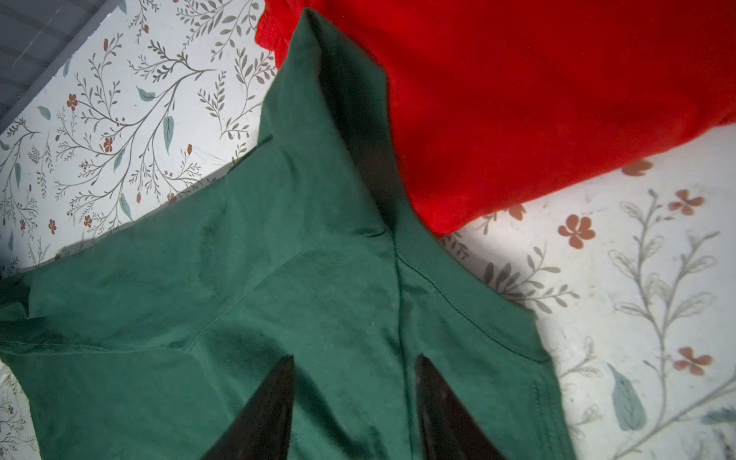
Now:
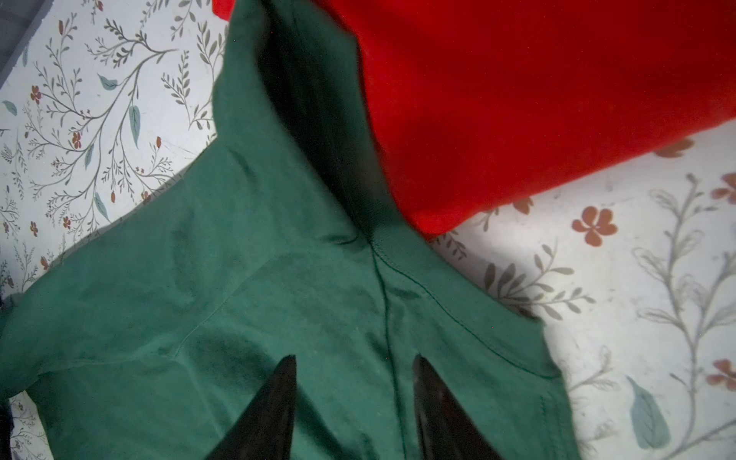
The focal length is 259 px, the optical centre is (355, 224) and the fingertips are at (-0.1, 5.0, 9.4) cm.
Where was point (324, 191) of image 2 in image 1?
[362, 188]
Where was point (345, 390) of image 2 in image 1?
[357, 383]
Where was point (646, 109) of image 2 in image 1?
[611, 135]
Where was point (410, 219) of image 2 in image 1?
[424, 220]
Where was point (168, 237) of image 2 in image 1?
[198, 232]
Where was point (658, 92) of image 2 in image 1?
[620, 123]
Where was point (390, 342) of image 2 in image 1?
[401, 336]
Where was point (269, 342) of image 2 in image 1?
[285, 336]
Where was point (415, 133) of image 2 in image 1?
[428, 149]
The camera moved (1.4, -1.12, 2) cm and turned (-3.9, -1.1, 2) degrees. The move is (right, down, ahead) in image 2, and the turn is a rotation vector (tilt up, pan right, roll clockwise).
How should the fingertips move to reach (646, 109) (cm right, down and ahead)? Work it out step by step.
In image 1: (611, 135)
Lens distortion: small
With the camera's turn undone = (611, 135) rotated by (3.9, 1.1, -2) degrees = (625, 103)
Disparity in x = 625 − 646 = -21 px
Pixels from centre = 625 − 355 = 270 px
Depth = (focal length × move right − pixels from centre × move ahead) / disparity = (259 × 1.4 − 270 × 2) / (-21) = (362.6 − 540) / (-21) = -177.4 / (-21) = 8.4 cm
Right of the camera ≈ 9.5 cm
Down from the camera ≈ -3.5 cm
From the fingertips = (right, down, depth) − fingertips = (9.5, -3.5, 8.4) − (-0.1, 5.0, 9.4) = (9.6, -8.5, -1.0) cm
Between the fingers? no
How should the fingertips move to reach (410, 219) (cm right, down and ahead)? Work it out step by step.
In image 1: (424, 220)
Lens distortion: small
With the camera's turn undone = (424, 220) rotated by (3.9, 1.1, -2) degrees = (429, 200)
Disparity in x = 429 − 410 = 19 px
Pixels from centre = 429 − 355 = 74 px
Depth = (focal length × move right − pixels from centre × move ahead) / disparity = (259 × 1.4 − 74 × 2) / 19 = (362.6 − 148) / 19 = 214.6 / 19 = 11.3 cm
Right of the camera = (x − centre x) × depth / focal length = (410 − 355) × 11.3 / 259 = 2.4 cm
Down from the camera = (y − centre y) × depth / focal length = (219 − 224) × 11.3 / 259 = -0.2 cm
From the fingertips = (right, down, depth) − fingertips = (2.4, -0.2, 11.3) − (-0.1, 5.0, 9.4) = (2.5, -5.2, 1.9) cm
Between the fingers? no
